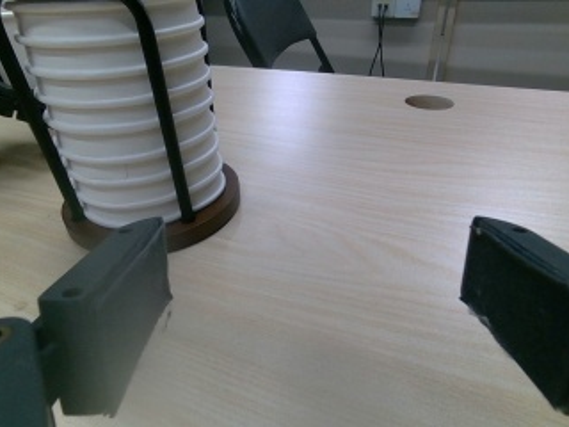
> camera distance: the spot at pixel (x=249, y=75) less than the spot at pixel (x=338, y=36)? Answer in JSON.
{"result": true}
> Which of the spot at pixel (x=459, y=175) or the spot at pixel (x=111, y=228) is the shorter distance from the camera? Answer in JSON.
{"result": "spot at pixel (x=111, y=228)"}
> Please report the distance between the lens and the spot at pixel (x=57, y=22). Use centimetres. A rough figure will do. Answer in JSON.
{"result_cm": 15}
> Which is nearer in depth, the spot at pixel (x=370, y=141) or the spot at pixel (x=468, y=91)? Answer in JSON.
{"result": "spot at pixel (x=370, y=141)"}
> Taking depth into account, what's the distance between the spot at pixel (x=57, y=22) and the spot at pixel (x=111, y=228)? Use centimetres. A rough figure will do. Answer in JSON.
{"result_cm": 10}
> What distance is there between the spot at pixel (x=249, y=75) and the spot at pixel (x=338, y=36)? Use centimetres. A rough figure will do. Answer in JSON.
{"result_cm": 121}
